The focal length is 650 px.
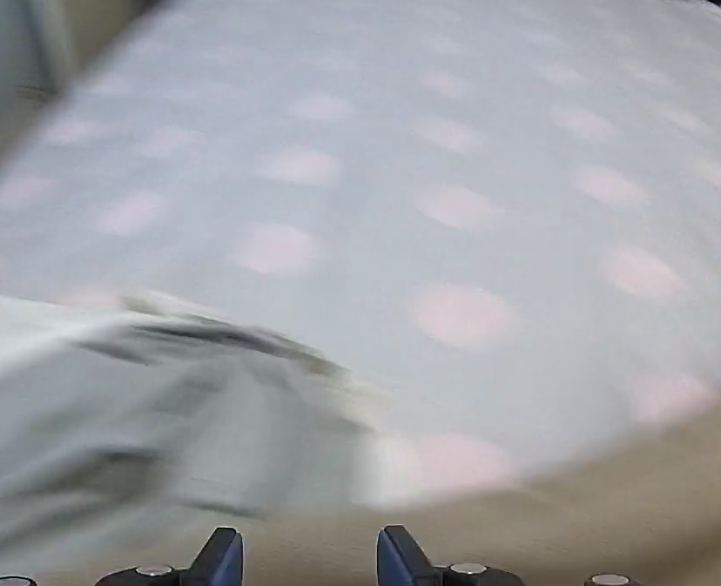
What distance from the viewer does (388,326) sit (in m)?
0.502

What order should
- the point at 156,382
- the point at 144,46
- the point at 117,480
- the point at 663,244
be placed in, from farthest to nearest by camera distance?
1. the point at 144,46
2. the point at 663,244
3. the point at 156,382
4. the point at 117,480

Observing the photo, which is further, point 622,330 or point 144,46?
point 144,46

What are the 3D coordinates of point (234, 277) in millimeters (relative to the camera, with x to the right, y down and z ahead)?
(-107, -14, 549)

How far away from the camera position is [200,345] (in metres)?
0.397

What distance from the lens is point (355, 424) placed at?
0.385 m

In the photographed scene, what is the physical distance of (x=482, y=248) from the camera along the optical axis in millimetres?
575

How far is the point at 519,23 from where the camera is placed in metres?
1.050

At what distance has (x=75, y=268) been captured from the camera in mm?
567

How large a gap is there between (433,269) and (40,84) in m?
1.684

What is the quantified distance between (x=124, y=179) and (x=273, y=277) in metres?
0.257

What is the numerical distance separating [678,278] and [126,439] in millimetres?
486

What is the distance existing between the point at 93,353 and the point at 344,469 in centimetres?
16.8

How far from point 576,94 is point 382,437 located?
0.623 meters

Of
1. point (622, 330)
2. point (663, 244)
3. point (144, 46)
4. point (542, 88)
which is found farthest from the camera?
point (144, 46)

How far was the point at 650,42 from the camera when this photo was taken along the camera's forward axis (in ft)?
3.377

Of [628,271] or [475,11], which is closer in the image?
[628,271]

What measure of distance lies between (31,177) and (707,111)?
3.007 feet

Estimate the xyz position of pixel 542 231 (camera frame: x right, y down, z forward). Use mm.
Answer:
(172, -61, 596)

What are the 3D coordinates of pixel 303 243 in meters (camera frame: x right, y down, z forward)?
(-0.051, -0.045, 0.580)

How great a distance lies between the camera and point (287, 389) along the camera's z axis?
1.231 ft

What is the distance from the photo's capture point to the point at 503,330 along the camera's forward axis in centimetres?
49.8

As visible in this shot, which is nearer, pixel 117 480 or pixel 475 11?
pixel 117 480
